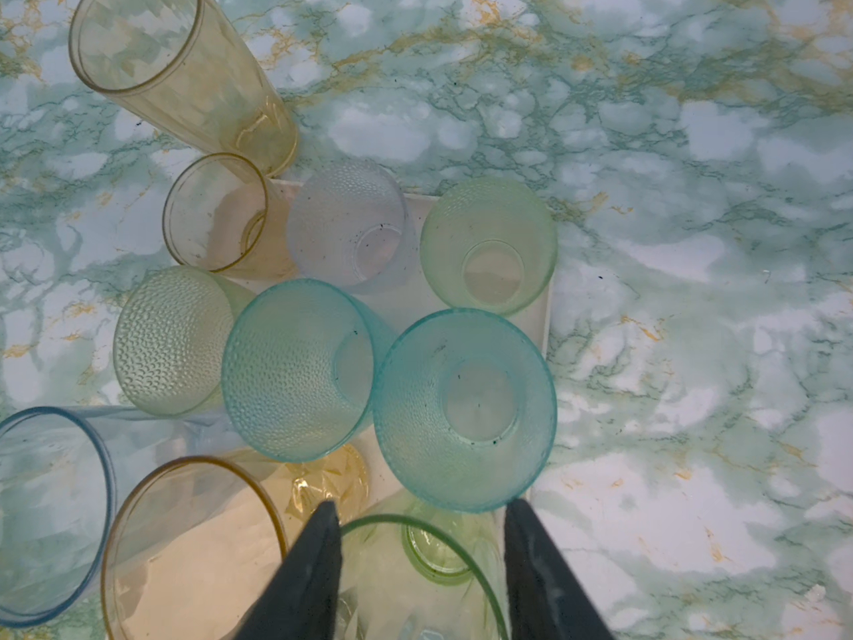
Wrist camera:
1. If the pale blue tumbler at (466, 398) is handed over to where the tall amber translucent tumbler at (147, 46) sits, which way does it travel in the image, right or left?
left
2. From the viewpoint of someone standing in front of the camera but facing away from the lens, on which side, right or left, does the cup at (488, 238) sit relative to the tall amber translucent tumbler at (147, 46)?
right
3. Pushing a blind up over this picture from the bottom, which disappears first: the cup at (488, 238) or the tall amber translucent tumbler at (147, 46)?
the cup
